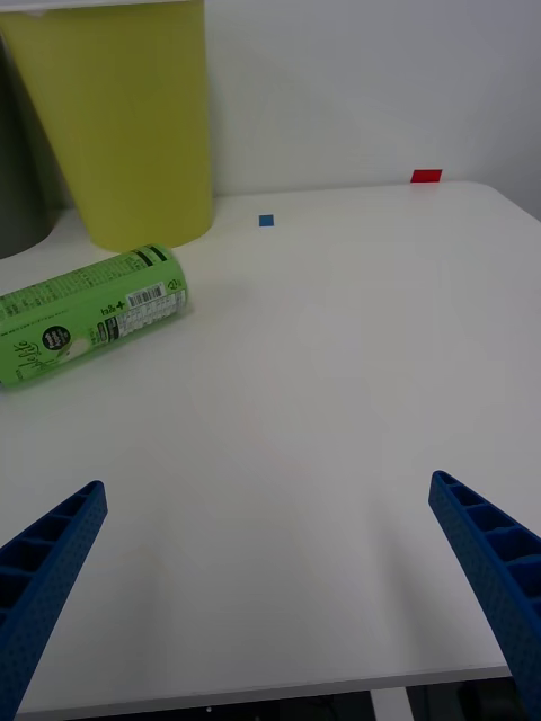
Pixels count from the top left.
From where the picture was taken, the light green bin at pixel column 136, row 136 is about 430 millimeters away.
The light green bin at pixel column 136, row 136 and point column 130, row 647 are 425 millimeters apart.
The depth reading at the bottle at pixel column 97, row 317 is 341 millimeters.
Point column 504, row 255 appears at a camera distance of 477 millimeters.
